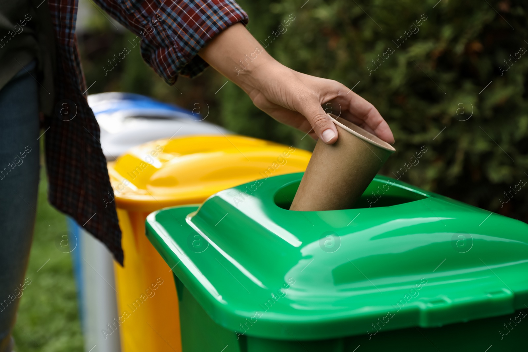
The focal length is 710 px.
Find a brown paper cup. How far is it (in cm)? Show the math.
Location: (340, 169)
Endpoints: (300, 210), (373, 134)
Size in pixels = sqrt((373 - 300)**2 + (210 - 134)**2) = 105 px
Physical size ~ 11.7 cm
Depth = focal length * physical size / size in pixels = 710 * 11.7 / 105 = 79.1 cm
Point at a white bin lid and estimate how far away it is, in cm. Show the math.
Location: (141, 121)
Endpoints: (96, 118), (230, 133)
Size in pixels = sqrt((230 - 96)**2 + (133 - 118)**2) = 135 px
Physical size ~ 28.7 cm
Depth = focal length * physical size / size in pixels = 710 * 28.7 / 135 = 150.9 cm
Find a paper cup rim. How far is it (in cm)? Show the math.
Location: (362, 133)
Endpoints: (328, 115), (395, 151)
Size in pixels = sqrt((395 - 328)**2 + (151 - 115)**2) = 76 px
Physical size ~ 9.0 cm
Depth = focal length * physical size / size in pixels = 710 * 9.0 / 76 = 84.1 cm
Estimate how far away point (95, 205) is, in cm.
101.0
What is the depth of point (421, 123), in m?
1.535
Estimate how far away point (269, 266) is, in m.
0.742
